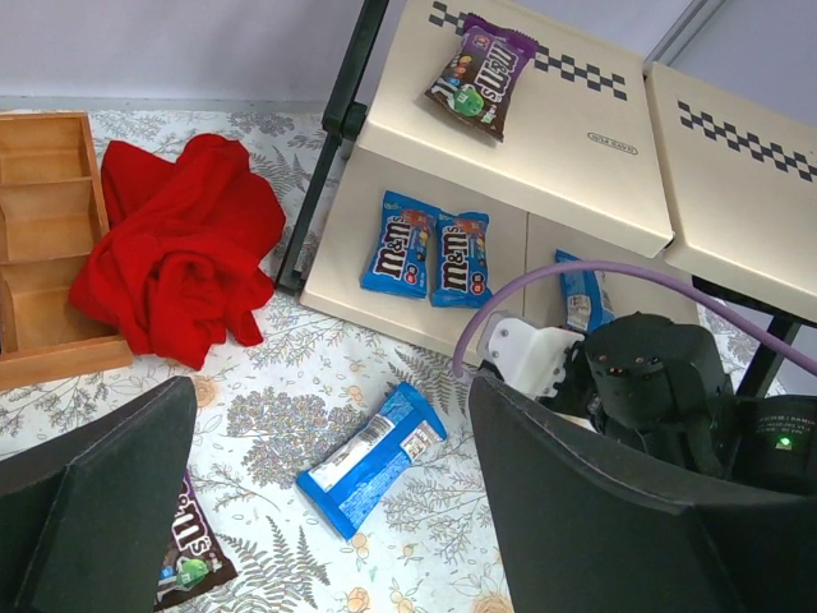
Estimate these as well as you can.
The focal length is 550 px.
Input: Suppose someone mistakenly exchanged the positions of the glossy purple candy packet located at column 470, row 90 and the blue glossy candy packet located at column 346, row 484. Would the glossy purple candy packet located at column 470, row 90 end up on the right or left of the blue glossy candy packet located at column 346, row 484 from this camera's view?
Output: Left
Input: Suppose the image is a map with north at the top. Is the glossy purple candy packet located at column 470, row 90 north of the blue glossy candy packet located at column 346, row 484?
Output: Yes
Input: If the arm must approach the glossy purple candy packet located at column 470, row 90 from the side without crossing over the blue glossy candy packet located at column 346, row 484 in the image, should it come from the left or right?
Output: Right
